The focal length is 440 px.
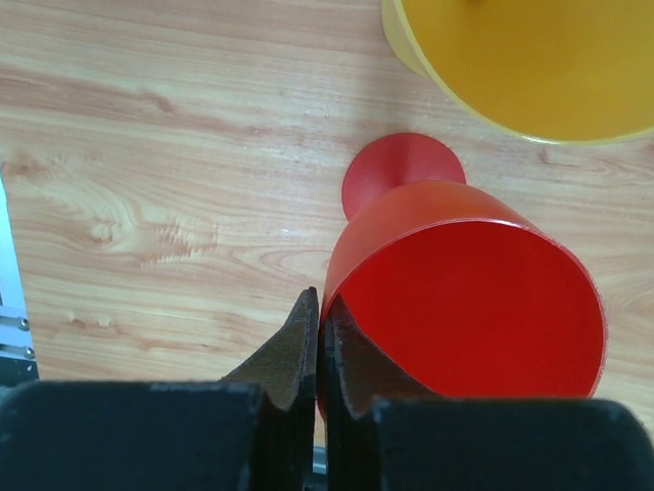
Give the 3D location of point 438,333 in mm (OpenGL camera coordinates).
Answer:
(44, -35, -174)

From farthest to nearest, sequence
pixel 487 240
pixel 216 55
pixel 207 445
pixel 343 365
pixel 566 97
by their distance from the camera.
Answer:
pixel 216 55 > pixel 487 240 > pixel 566 97 > pixel 343 365 > pixel 207 445

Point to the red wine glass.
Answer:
[473, 306]

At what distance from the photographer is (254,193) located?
28.0 cm

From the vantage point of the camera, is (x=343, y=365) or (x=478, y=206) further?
(x=478, y=206)

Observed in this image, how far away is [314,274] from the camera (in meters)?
0.299

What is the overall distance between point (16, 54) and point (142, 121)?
0.081 m

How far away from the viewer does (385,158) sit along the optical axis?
25.8 centimetres

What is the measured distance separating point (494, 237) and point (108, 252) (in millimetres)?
257

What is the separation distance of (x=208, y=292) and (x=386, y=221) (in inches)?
8.40

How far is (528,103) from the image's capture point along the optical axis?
107 mm

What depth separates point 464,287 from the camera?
17.6cm

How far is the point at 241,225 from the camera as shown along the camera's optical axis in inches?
11.36

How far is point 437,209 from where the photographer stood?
0.122 m

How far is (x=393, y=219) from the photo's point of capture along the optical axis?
0.126m

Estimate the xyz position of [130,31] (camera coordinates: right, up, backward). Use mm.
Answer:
(-111, 121, -247)

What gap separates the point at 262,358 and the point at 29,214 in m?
0.287
